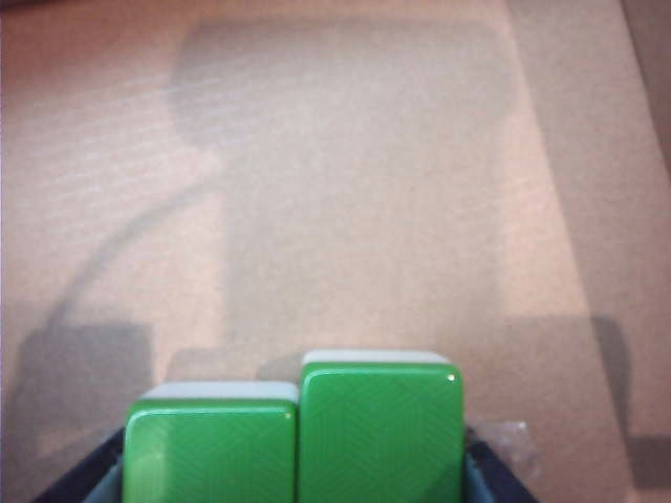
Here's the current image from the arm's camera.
**What is the distance between the camera and the surface at [574, 62]? (Unit: centimeters)**
12.0

**please estimate depth for the surface at [6, 165]
(Unit: centimeters)**
11.1

**How far away from the viewer does the cardboard floor at pixel [358, 188] sit? (Unit: centimeters)**
11.6

